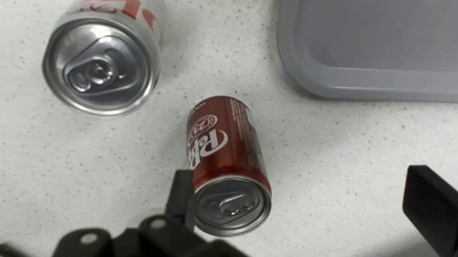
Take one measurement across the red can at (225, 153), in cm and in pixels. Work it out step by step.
Actual span ≈ 10.9 cm
Endpoints: (217, 96), (237, 235)
Span in the image = sqrt((237 - 217)^2 + (235 - 96)^2) = 140 px
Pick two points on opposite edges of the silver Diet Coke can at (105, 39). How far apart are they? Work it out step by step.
Actual span ≈ 4.8 cm
Endpoints: (57, 23), (159, 57)
Span in the image = sqrt((159 - 57)^2 + (57 - 23)^2) = 108 px
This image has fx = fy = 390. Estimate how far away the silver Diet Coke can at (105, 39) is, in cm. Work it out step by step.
Depth = focal length * actual span / span in the image = 390 * 4.8 / 108 = 17.3 cm
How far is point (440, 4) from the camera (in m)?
0.290
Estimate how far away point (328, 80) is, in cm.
30.7
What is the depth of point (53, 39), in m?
0.181
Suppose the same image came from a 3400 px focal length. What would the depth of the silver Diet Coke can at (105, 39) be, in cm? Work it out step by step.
Depth = focal length * actual span / span in the image = 3400 * 4.8 / 108 = 151.1 cm
